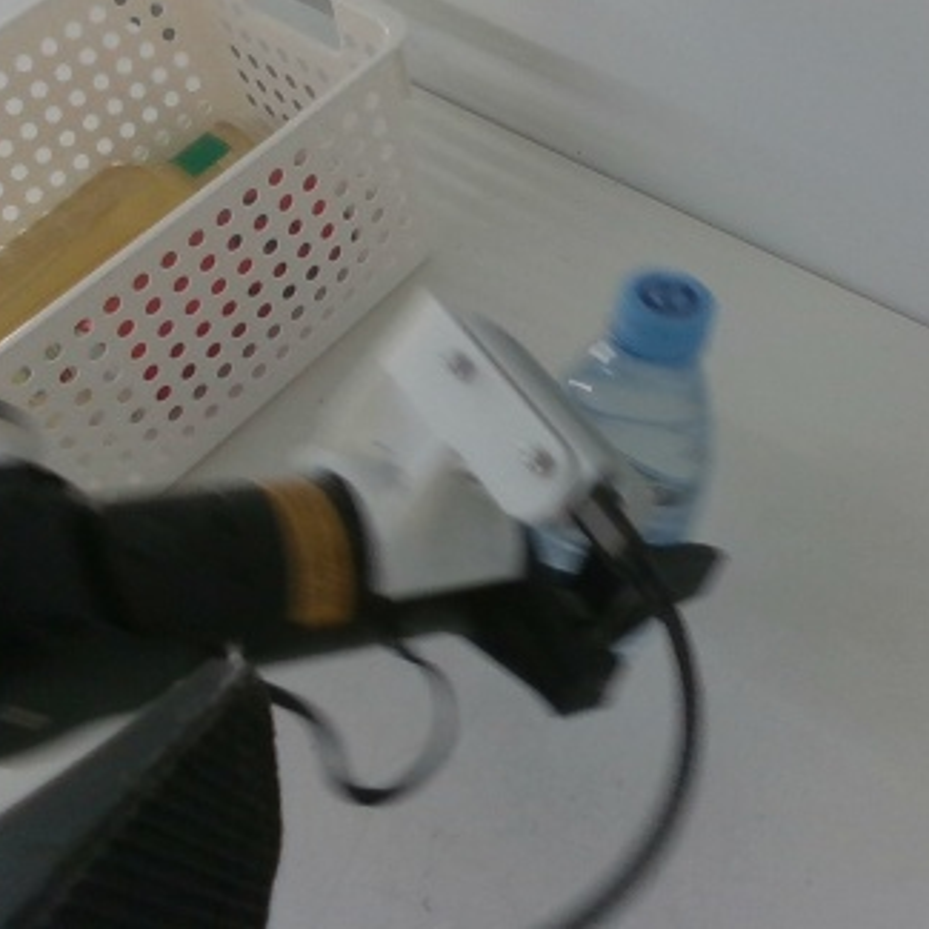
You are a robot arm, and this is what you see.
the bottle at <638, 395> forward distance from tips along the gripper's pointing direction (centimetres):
29
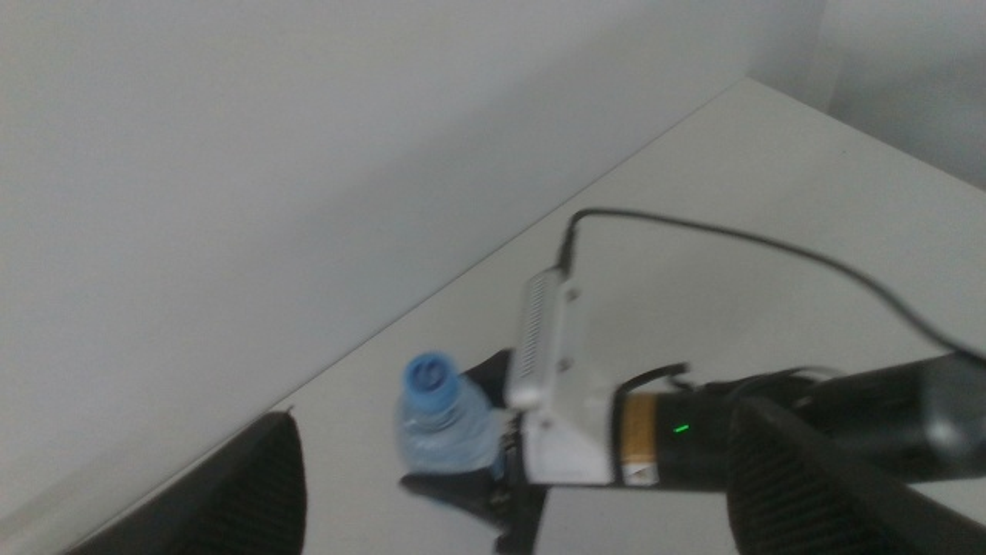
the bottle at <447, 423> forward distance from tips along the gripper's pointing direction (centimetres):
26
